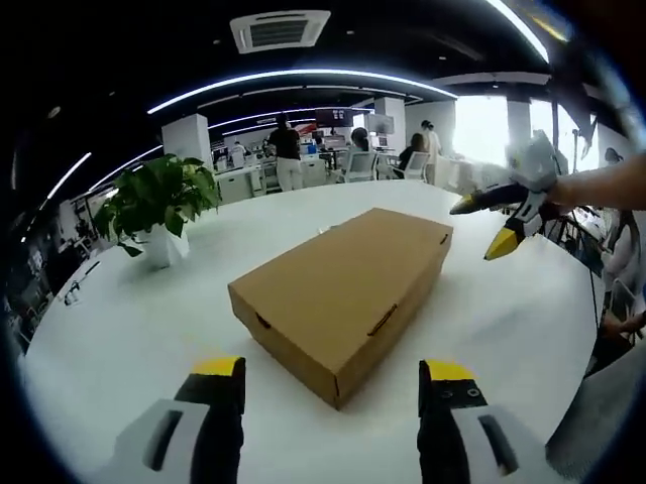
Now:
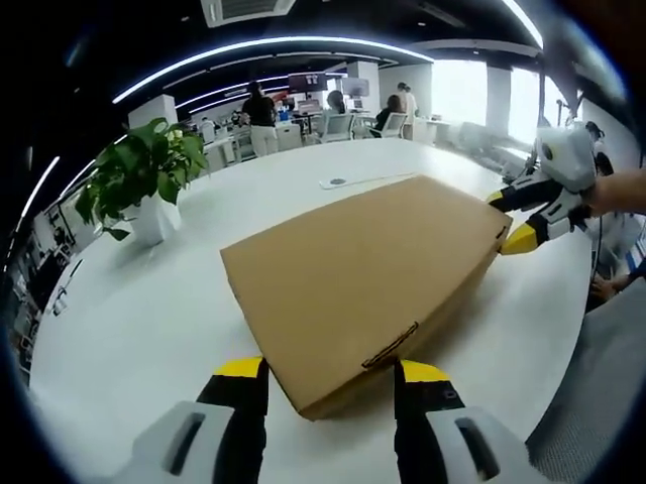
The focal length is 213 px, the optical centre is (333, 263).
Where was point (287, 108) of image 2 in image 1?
[314, 141]
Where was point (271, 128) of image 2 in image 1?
[296, 161]
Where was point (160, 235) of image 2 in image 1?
[168, 261]
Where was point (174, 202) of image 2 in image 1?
[179, 235]
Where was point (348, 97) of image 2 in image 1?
[374, 134]
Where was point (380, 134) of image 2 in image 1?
[402, 174]
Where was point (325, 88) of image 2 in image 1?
[351, 124]
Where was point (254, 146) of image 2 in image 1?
[279, 178]
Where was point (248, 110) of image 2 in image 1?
[274, 141]
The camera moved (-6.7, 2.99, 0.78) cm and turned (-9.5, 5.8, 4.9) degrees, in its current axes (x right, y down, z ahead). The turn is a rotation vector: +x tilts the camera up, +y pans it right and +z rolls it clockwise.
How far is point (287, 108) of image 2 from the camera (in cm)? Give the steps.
Same point in image 1: (314, 141)
Lens distortion: too large to triangulate
Depth by eye ≈ 424.5 cm
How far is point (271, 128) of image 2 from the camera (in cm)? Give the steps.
Same point in image 1: (296, 161)
Lens distortion: too large to triangulate
Depth by eye ≈ 215.6 cm
